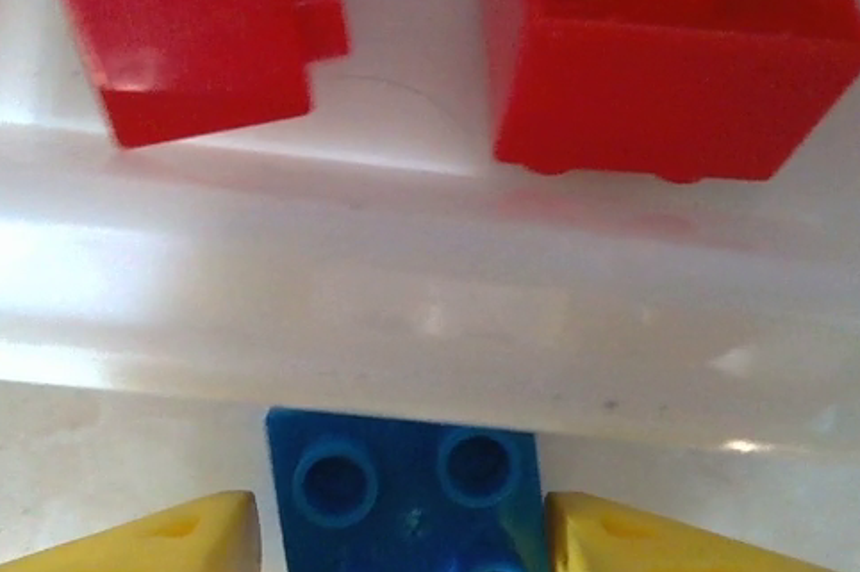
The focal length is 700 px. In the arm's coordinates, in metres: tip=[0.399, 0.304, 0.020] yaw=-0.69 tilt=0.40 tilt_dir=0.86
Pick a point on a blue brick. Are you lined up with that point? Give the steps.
Blue brick: pixel (407, 522)
Going straight down, the gripper lands at: (402, 527)
Error right in the image ≈ 0.000 m
Error up in the image ≈ 0.004 m
Image right, in the arm's axes = (cos(yaw), sin(yaw)) = (cos(-0.69), sin(-0.69)) = (0.771, -0.637)
Image up, in the arm's axes = (-sin(yaw), cos(yaw)) = (0.637, 0.771)
Move = error right × image right + error up × image up = 0.000 × (0.771, -0.637) + 0.004 × (0.637, 0.771) = (0.003, 0.003) m
Goal = tip + move = (0.399, 0.304) + (0.003, 0.003) = (0.402, 0.307) m
Distance to move = √(0.003² + 0.003²) = 0.004 m
Lined up (within 0.02 m)? 0.004 < 0.02, so yes
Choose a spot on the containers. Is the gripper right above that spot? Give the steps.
Containers: pixel (363, 273)
Going straight down, the gripper lands at: (402, 527)
Error right in the image ≈ -0.004 m
Error up in the image ≈ 0.036 m
Image right, in the arm's axes = (cos(yaw), sin(yaw)) = (cos(-0.69), sin(-0.69)) = (0.771, -0.637)
Image up, in the arm's axes = (-sin(yaw), cos(yaw)) = (0.637, 0.771)
Move = error right × image right + error up × image up = -0.004 × (0.771, -0.637) + 0.036 × (0.637, 0.771) = (0.020, 0.030) m
Goal = tip + move = (0.399, 0.304) + (0.020, 0.030) = (0.419, 0.334) m
Distance to move = √(0.020² + 0.030²) = 0.036 m
Lined up (within 0.02 m)? 0.036 ≥ 0.02, so no
